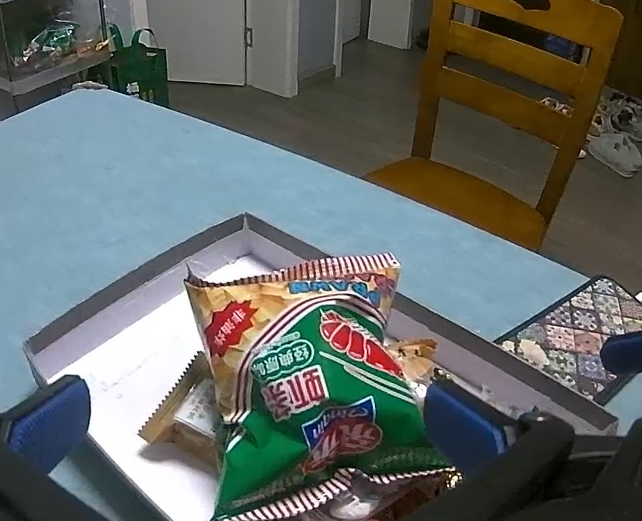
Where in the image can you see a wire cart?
[42, 26]

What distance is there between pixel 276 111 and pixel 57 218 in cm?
208.2

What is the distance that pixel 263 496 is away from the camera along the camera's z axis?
0.710 ft

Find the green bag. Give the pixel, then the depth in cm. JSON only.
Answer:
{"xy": [329, 415], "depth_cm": 21.1}

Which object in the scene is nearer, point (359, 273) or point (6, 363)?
point (359, 273)

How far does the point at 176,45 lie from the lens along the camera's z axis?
8.356 feet

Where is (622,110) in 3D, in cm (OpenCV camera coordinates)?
(165.7, -78.2, 245.8)

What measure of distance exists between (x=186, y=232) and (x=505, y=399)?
0.276 metres

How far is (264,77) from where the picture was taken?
2.572 meters

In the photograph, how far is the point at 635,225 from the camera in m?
1.874

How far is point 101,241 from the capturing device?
407 millimetres

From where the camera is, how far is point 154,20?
96.95 inches

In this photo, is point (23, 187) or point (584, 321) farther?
point (23, 187)

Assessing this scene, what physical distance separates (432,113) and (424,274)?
891 mm

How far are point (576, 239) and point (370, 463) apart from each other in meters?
1.793

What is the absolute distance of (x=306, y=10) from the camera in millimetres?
2403

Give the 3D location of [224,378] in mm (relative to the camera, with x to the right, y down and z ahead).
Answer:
(-43, 54, 237)

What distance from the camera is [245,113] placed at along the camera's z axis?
2.371m

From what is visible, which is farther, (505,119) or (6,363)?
(505,119)
